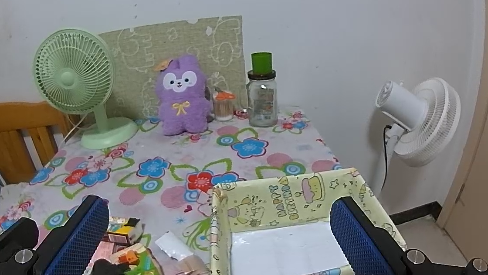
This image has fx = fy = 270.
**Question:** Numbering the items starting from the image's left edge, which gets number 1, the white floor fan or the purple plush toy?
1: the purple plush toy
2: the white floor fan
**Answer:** 1

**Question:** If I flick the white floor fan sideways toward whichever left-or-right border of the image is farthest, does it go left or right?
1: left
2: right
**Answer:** 1

